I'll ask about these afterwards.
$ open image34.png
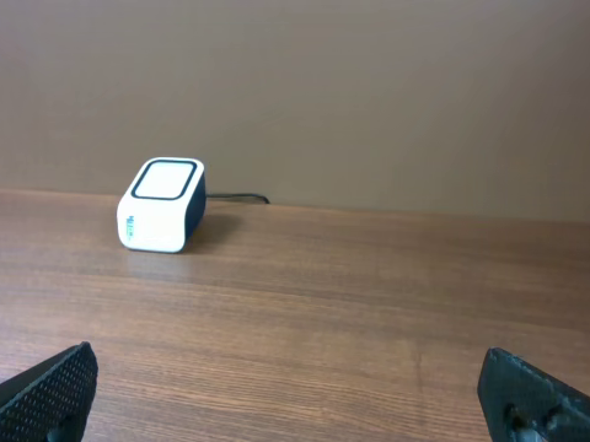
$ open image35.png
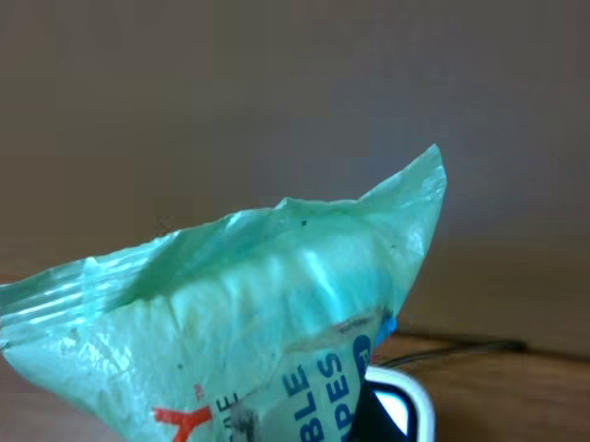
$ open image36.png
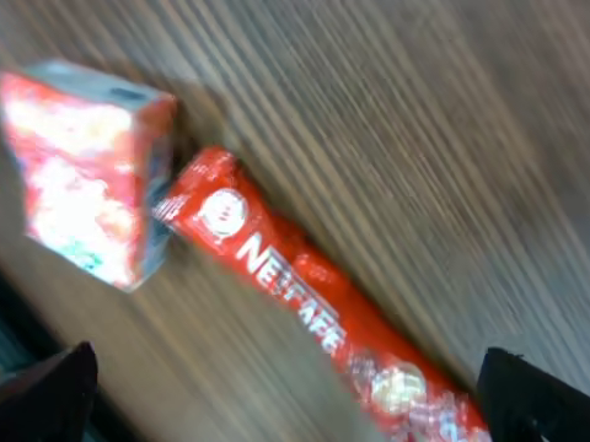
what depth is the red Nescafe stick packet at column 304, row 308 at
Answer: Roughly 5.4 in.
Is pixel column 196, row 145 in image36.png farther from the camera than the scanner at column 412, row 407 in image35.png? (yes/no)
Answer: No.
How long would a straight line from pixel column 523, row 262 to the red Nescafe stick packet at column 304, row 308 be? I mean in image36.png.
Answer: Roughly 2.7 in.
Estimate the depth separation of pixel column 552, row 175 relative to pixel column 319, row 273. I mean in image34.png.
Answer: Roughly 4.2 in.
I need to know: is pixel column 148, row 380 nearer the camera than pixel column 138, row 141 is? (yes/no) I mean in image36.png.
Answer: No.
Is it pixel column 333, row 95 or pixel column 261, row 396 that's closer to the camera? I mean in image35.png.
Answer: Pixel column 261, row 396.
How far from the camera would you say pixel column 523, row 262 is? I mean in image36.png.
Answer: Roughly 4.4 in.
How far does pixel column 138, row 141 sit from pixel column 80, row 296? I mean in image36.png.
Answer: Roughly 5.4 in.
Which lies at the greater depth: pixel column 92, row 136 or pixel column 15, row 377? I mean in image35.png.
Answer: Pixel column 15, row 377.
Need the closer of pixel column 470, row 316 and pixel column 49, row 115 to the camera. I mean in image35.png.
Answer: Pixel column 49, row 115.
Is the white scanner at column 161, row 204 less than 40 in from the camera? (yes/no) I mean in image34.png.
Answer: Yes.
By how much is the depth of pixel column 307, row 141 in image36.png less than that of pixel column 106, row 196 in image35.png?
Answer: 5.3 in.
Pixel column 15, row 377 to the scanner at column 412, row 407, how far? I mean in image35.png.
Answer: Roughly 14.0 in.
